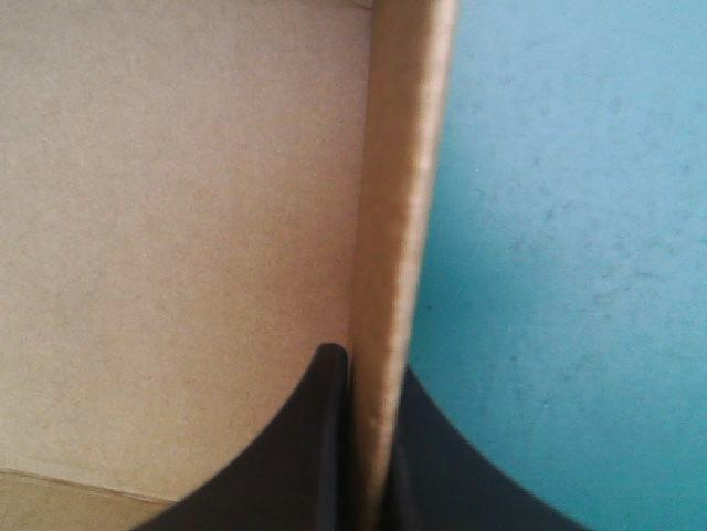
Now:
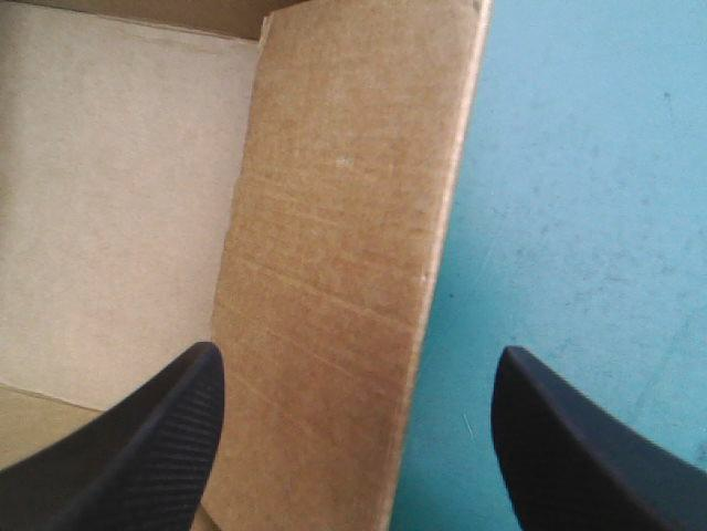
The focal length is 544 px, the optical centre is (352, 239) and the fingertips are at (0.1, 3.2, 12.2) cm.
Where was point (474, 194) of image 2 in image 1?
[453, 172]
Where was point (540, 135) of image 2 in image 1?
[539, 85]
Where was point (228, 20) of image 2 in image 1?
out of view
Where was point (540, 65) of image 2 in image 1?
out of view
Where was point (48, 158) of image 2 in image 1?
out of view
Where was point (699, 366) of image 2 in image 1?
out of view
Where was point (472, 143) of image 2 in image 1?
[450, 104]
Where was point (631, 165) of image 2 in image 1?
[665, 119]
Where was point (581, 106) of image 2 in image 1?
[595, 40]
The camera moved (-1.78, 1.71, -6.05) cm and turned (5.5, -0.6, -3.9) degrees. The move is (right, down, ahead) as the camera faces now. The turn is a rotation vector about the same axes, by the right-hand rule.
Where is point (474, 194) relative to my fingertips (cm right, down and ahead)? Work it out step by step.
Match in image 1: (453, 172)
Lens distortion: small
With the camera's turn undone = (453, 172) rotated by (-5.5, 0.6, 3.9) degrees = (461, 232)
Disparity in y = 232 - 194 = 38 px
Pixels from centre = 232 - 239 = -7 px
Depth = (focal length * move down - pixels from centre * move ahead) / disparity = (544 * 1.71 - (-7) * (-6.05)) / 38 = (930.24 - 42.35) / 38 = 887.89 / 38 = 23.4 cm
Right of the camera = (x - centre x) * depth / focal length = (474 - 352) * 23.4 / 544 = 5.2 cm
Down from the camera = (y - centre y) * depth / focal length = (194 - 239) * 23.4 / 544 = -1.9 cm
Offset = (right, down, depth) - fingertips = (5.2, -1.9, 23.4) - (0.1, 3.2, 12.2) = (5.1, -5.1, 11.2) cm
If I closed now, would that point be between the fingertips? no
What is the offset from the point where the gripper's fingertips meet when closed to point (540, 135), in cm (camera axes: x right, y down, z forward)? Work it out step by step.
Match in image 1: (539, 85)
Lens distortion: small
With the camera's turn undone = (539, 85) rotated by (-5.5, 0.6, 3.9) degrees = (550, 152)
Disparity in y = 152 - 135 = 17 px
Pixels from centre = 152 - 239 = -87 px
Depth = (focal length * move down - pixels from centre * move ahead) / disparity = (544 * 1.71 - (-87) * (-6.05)) / 17 = (930.24 - 526.35) / 17 = 403.89 / 17 = 23.8 cm
Right of the camera = (x - centre x) * depth / focal length = (540 - 352) * 23.8 / 544 = 8.2 cm
Down from the camera = (y - centre y) * depth / focal length = (135 - 239) * 23.8 / 544 = -4.6 cm
Offset = (right, down, depth) - fingertips = (8.2, -4.6, 23.8) - (0.1, 3.2, 12.2) = (8.1, -7.8, 11.6) cm
If I closed now, would that point be between the fingertips? no
